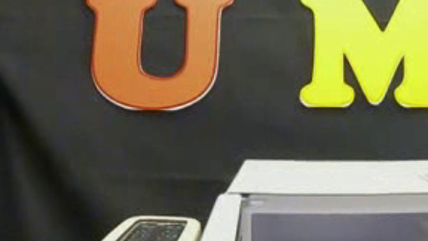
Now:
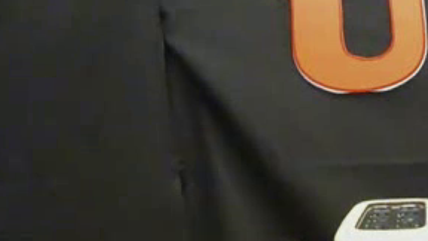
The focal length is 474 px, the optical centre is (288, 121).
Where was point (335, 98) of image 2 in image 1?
[125, 114]
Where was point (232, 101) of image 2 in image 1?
[30, 110]
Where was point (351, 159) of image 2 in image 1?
[136, 173]
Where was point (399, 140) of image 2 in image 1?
[182, 158]
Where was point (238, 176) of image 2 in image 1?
[32, 181]
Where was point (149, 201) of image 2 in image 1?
out of view
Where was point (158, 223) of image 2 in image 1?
out of view
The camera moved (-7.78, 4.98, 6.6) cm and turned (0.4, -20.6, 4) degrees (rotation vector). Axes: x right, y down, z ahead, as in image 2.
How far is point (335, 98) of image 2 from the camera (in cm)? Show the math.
In image 1: (125, 114)
Lens distortion: too large to triangulate
Depth ≈ 89.8 cm
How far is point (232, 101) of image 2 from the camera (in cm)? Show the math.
In image 1: (30, 110)
Lens distortion: too large to triangulate
Depth ≈ 94.2 cm
